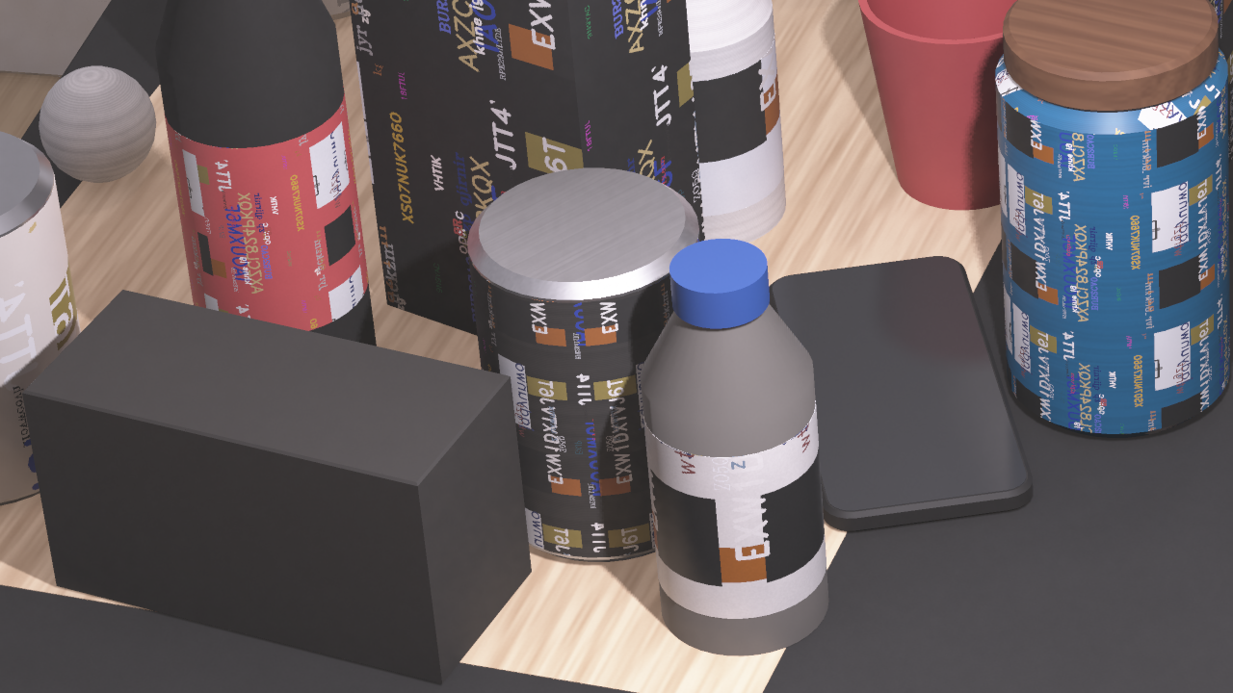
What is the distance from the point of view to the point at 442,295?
171.1cm

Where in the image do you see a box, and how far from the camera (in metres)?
[281, 483], 1.536 metres

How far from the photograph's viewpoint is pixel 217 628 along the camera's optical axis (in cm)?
158.7

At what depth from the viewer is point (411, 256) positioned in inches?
67.33

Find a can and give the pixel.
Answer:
(579, 345)

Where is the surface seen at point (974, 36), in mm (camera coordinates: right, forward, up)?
(129, 1773, 112)

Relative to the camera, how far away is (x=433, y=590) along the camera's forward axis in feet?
5.032

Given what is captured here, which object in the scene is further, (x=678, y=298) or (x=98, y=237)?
(x=98, y=237)

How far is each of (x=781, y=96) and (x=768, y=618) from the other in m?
0.332

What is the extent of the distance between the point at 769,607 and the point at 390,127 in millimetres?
243

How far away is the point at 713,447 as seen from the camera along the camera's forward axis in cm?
150.8

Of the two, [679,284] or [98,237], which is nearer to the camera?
[679,284]

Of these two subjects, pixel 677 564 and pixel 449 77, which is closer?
pixel 677 564

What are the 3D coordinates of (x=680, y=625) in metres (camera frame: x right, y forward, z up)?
(0.020, 1.559, -0.088)

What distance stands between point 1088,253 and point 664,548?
171 mm

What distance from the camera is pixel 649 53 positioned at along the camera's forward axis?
5.410 feet

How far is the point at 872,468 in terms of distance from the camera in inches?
63.66

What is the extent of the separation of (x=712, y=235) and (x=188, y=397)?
257 millimetres

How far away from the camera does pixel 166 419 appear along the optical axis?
5.076 ft
